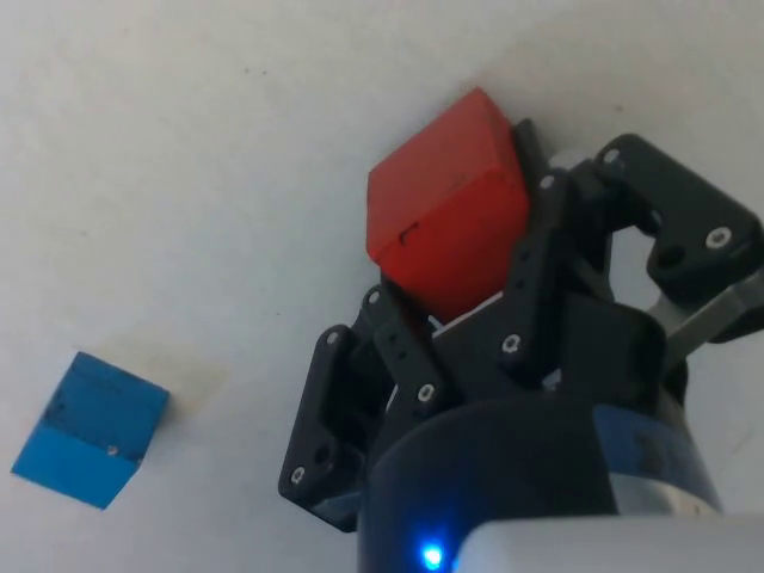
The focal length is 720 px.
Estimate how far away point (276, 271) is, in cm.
33.1
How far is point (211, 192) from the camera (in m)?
0.306
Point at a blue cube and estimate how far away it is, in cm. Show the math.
Position in the image: (90, 429)
Endpoints: (62, 493), (123, 370)
Size in pixels = √((123 - 62)² + (493 - 370)²) = 137 px
Physical size ≈ 6.6 cm
Distance from the camera = focal length × physical size / size in pixels = 720 × 6.6 / 137 = 34.7 cm
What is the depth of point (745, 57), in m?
0.257
